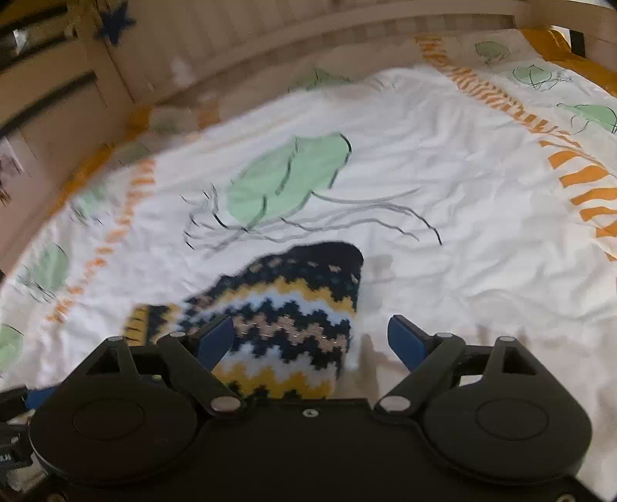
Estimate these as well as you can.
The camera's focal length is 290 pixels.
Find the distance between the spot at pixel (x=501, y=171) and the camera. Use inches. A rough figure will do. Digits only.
11
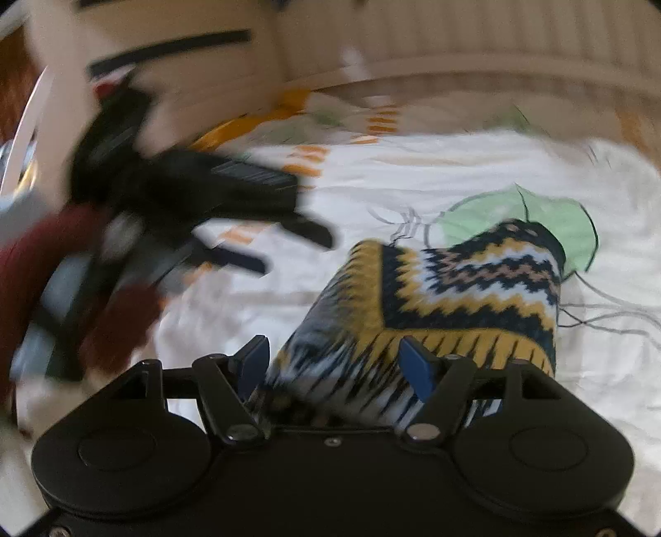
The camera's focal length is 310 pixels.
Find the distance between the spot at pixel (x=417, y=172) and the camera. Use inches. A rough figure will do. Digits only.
21
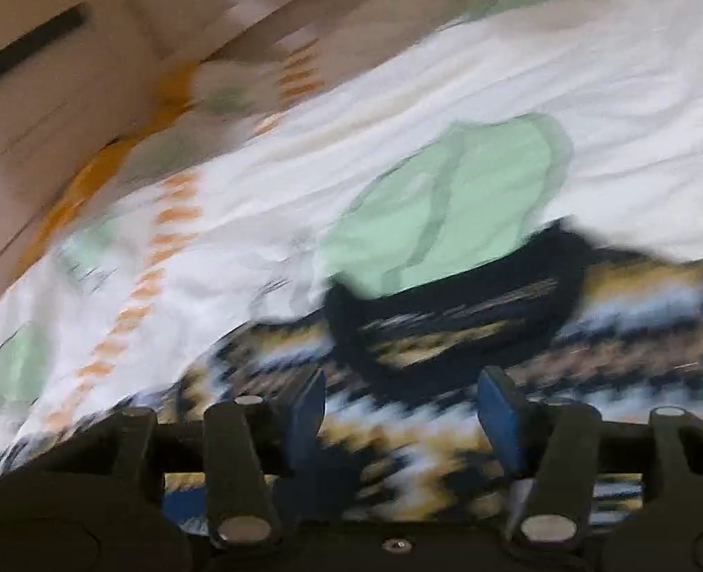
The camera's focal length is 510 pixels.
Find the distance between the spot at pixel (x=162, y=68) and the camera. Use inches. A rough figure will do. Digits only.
52
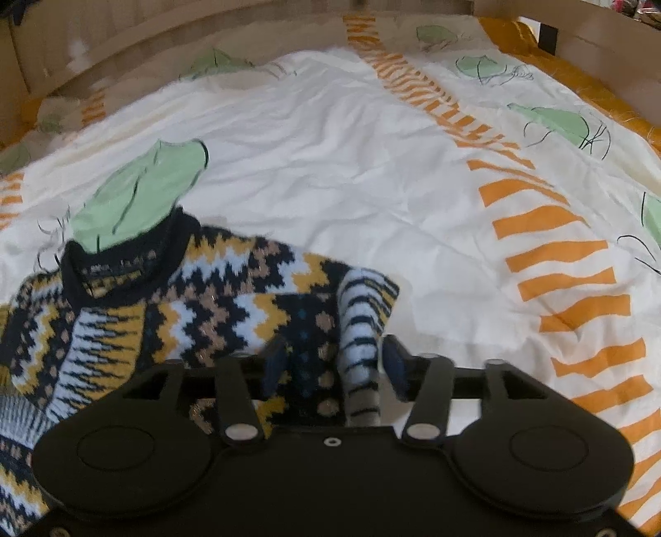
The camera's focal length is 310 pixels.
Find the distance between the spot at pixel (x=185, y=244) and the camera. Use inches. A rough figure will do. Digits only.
8
